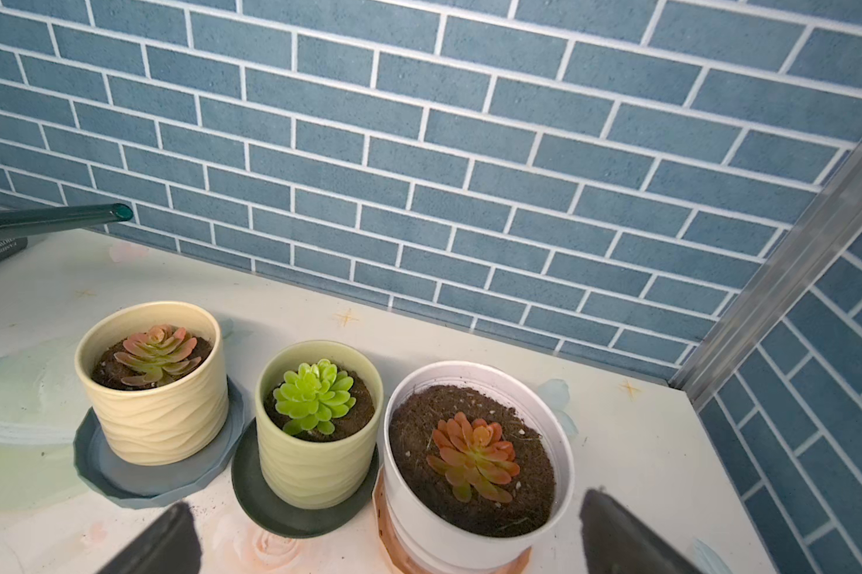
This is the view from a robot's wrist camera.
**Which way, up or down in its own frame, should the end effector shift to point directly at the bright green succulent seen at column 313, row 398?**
down

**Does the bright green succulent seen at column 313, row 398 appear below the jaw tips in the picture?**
no

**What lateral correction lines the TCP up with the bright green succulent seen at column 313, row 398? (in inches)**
left by 2.1 inches

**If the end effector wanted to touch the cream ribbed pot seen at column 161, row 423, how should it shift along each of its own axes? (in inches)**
left by 6.8 inches, then down by 5.4 inches, then forward by 6.6 inches

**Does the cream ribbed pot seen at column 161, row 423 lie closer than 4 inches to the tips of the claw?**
no

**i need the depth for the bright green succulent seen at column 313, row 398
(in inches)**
12.3 inches

